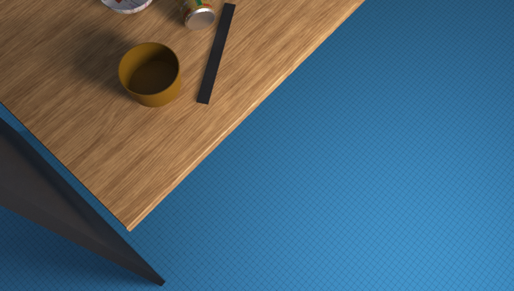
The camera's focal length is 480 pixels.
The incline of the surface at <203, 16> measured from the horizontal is 90 deg.
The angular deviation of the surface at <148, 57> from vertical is 6 deg.
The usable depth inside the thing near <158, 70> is 63mm.
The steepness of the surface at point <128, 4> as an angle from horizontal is 0 deg.
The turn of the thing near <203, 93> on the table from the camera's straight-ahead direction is 12 deg.
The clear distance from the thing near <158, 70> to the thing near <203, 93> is 43mm.
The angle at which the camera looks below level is 69 deg.
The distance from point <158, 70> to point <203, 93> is 118mm.
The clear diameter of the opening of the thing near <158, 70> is 126mm.
